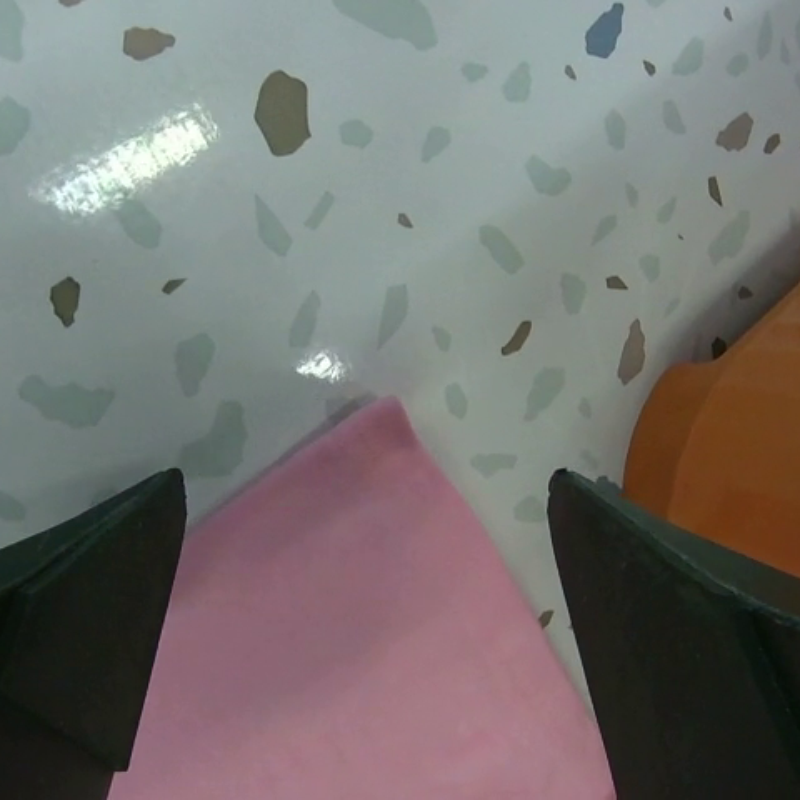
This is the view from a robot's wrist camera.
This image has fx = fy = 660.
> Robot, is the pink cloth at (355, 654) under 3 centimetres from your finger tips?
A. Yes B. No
B
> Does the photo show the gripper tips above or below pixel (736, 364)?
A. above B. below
B
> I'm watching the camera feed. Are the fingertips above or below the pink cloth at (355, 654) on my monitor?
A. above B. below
A
